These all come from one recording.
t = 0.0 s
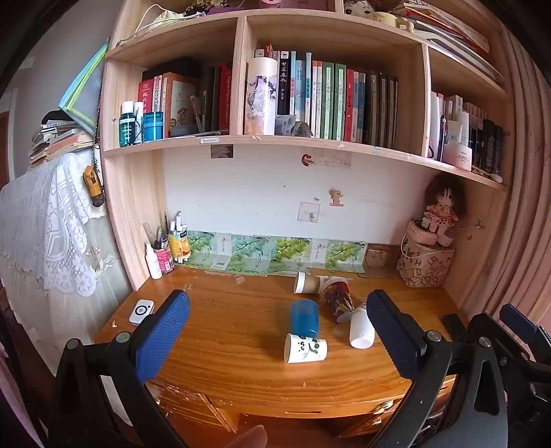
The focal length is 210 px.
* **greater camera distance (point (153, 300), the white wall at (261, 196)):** the white wall at (261, 196)
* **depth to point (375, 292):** 100 mm
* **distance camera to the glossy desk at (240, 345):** 458 mm
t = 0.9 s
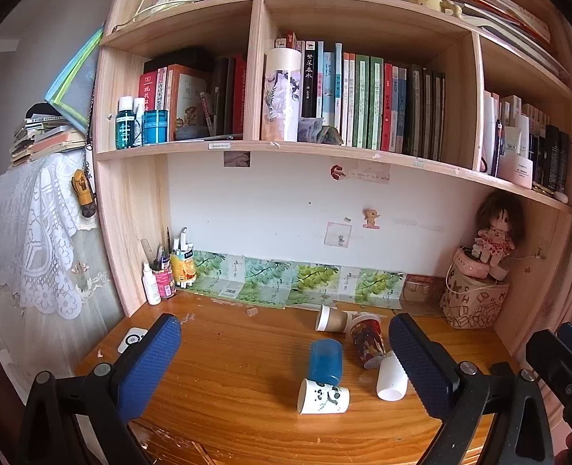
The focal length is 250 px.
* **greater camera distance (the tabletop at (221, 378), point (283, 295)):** point (283, 295)
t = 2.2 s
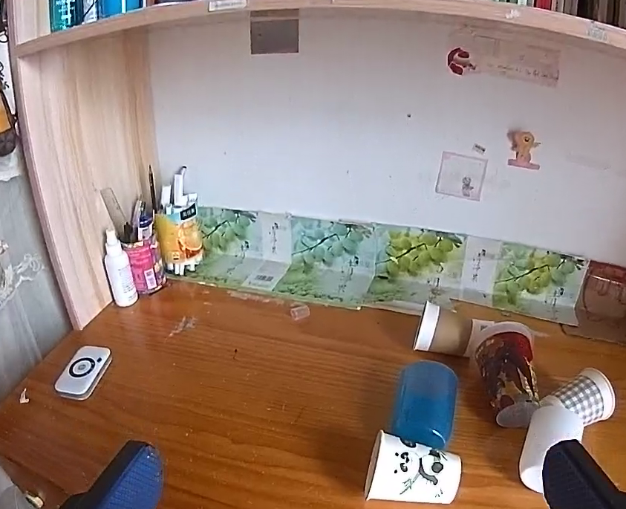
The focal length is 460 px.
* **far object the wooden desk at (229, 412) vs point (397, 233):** point (397, 233)
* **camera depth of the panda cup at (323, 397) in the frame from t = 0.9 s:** 364 mm
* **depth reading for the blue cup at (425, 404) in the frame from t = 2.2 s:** 468 mm
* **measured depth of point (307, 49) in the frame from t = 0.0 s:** 406 mm
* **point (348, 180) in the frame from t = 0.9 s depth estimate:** 662 mm
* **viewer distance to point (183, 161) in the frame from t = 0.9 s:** 716 mm
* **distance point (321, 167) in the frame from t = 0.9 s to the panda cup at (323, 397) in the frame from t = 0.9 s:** 554 mm
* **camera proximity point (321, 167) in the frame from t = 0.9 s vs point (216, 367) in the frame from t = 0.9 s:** point (216, 367) in the frame from t = 0.9 s
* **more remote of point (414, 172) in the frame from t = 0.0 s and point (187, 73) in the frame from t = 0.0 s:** point (414, 172) in the frame from t = 0.0 s
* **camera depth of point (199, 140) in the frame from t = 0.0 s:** 376 mm
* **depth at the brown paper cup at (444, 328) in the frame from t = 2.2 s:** 587 mm
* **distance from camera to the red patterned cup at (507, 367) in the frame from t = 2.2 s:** 495 mm
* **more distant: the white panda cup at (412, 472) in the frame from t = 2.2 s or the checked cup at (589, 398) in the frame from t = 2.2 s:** the checked cup
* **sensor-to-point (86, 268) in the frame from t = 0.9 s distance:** 505 mm
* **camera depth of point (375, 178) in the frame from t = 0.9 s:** 647 mm
